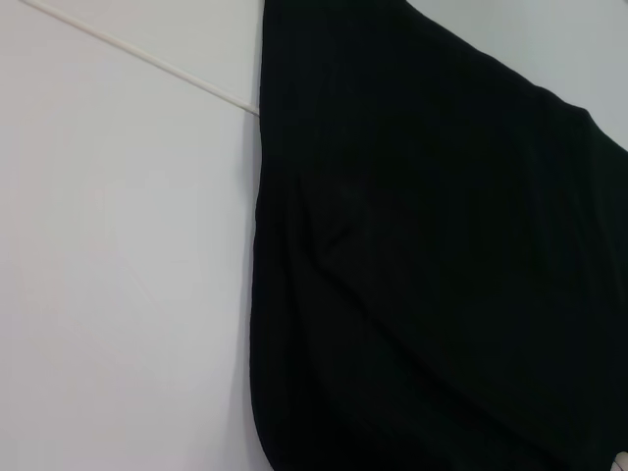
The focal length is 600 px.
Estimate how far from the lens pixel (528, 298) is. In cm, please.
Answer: 35.8 cm.
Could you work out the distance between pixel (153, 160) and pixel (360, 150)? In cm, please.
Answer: 12.4 cm.
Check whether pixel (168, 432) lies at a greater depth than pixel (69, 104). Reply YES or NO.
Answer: NO.
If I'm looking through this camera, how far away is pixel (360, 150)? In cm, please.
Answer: 32.8 cm.
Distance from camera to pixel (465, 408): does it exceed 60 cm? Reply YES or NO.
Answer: NO.
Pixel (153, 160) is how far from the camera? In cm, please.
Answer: 24.7 cm.
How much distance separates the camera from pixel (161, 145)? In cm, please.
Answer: 25.3 cm.
